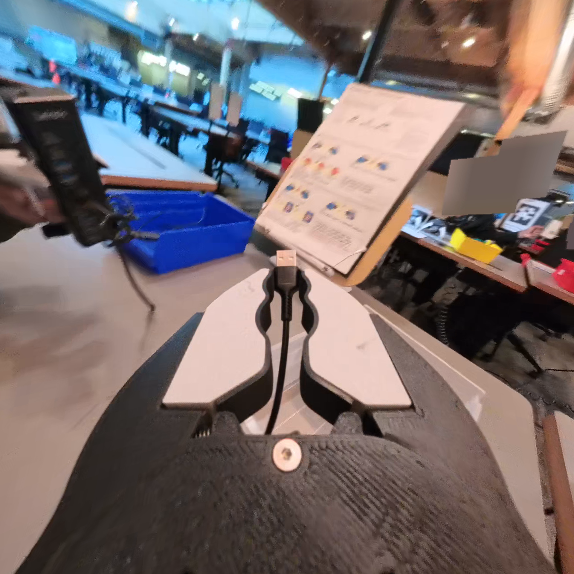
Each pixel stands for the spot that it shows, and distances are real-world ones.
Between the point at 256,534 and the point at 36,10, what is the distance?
721.5 centimetres

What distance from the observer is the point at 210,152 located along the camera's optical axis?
336.0 centimetres

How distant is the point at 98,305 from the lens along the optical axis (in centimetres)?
40.2

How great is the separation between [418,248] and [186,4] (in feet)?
22.741

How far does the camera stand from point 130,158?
1.018 meters

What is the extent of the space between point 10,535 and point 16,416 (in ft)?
0.358

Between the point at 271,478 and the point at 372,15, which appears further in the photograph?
the point at 372,15

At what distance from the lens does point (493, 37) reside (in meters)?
4.025

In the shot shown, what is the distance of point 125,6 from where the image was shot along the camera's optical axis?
445.0 cm

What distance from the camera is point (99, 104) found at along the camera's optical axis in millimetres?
4217

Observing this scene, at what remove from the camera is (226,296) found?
10.4 cm

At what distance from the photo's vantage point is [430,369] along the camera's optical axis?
0.240 ft

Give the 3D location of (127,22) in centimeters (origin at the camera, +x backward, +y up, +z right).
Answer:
(-456.4, 501.1, -302.8)

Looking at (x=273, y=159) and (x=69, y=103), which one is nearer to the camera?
(x=69, y=103)

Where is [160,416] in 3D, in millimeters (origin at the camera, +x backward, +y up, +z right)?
(-61, -33, -32)

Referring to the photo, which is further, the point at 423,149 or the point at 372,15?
the point at 372,15

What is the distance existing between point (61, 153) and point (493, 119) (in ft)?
24.114
